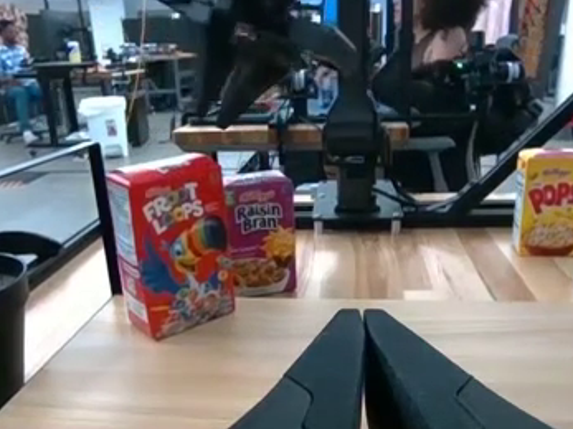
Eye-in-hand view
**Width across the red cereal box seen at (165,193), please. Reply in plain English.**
The red cereal box seen at (165,193) is approximately 3.1 inches in width.

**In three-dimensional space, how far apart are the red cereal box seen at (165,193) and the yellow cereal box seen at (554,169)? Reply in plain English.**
From the red cereal box seen at (165,193) to the yellow cereal box seen at (554,169) it is 17.5 inches.

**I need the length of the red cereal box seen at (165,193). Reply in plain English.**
Physically, the red cereal box seen at (165,193) is about 5.0 inches in length.

